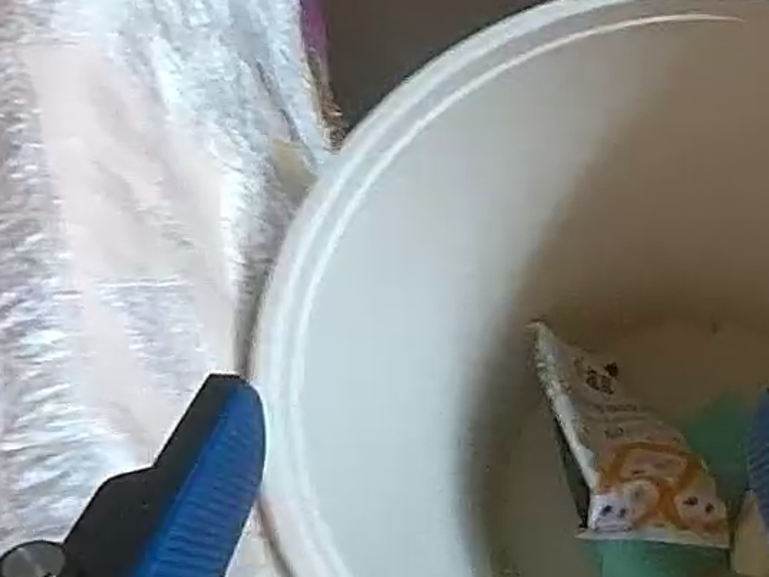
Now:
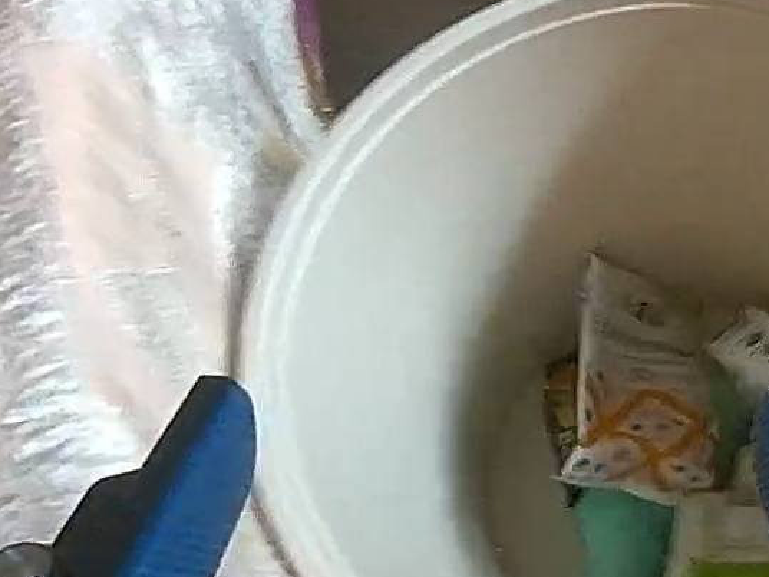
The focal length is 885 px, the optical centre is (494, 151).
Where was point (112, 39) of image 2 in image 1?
[118, 38]
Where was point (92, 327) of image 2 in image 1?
[96, 346]
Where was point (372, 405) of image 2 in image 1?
[383, 424]
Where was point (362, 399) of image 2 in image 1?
[373, 418]
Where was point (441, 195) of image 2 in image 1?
[457, 208]
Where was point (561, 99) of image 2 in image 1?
[583, 110]
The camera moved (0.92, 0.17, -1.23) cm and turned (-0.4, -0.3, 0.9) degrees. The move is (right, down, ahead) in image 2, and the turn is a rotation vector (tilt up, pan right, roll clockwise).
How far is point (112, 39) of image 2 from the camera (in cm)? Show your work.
In image 1: (118, 38)
Lens distortion: too large to triangulate
Depth ≈ 27.9 cm
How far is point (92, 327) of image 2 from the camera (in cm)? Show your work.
In image 1: (96, 346)
Lens distortion: too large to triangulate
Depth ≈ 19.4 cm
